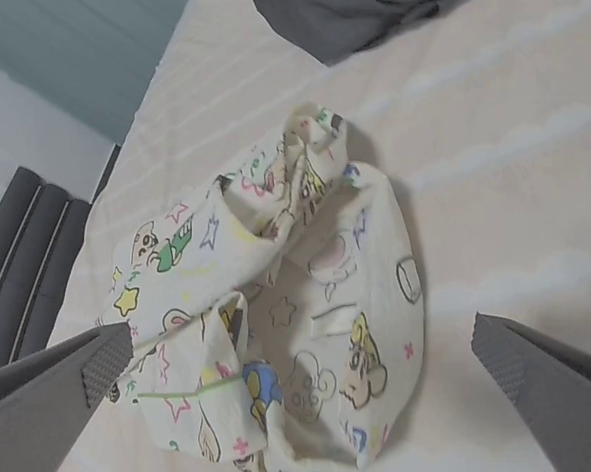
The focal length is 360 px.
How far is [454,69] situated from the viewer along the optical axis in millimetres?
224

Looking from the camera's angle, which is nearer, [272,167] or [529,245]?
[529,245]

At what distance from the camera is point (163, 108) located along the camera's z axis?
638mm

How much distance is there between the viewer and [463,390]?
157mm

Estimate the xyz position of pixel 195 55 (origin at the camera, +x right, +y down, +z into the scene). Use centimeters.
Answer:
(-20.8, -35.9, 65.7)

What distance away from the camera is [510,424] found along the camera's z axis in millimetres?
138

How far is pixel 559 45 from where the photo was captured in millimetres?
173

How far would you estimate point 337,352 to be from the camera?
19.3 centimetres

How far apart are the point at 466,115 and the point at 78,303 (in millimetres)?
574

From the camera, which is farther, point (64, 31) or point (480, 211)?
point (64, 31)

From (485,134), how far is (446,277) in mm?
88

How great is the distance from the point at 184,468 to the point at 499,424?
0.211 metres

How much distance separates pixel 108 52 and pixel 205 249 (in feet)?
6.276

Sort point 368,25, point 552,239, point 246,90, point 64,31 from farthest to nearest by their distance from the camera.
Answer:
point 64,31, point 246,90, point 368,25, point 552,239

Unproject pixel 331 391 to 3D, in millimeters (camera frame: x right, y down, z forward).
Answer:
(18, 80, 185)

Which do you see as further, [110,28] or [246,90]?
[110,28]

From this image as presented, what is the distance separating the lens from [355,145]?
0.861 feet

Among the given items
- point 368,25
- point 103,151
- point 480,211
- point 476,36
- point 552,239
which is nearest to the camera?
point 552,239

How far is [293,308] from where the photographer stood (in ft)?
0.802

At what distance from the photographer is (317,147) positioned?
0.213m

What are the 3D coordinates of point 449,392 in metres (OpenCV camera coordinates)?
(0.070, 0.075, 0.161)

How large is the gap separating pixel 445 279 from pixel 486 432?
0.252ft

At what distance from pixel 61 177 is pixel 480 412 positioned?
2.274 metres
